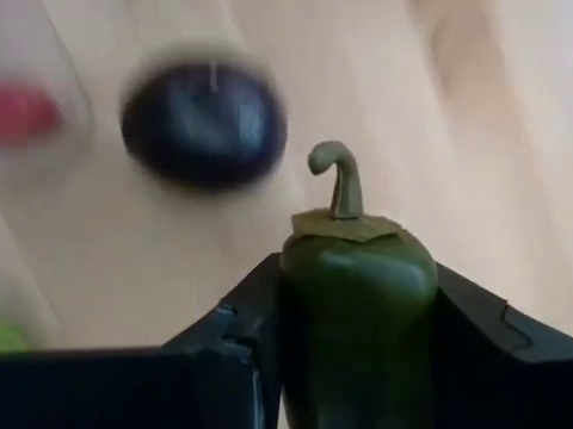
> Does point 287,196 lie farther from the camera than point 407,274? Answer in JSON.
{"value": true}
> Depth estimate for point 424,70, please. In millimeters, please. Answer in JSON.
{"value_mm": 214}
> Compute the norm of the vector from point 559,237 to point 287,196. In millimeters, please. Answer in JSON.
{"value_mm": 173}
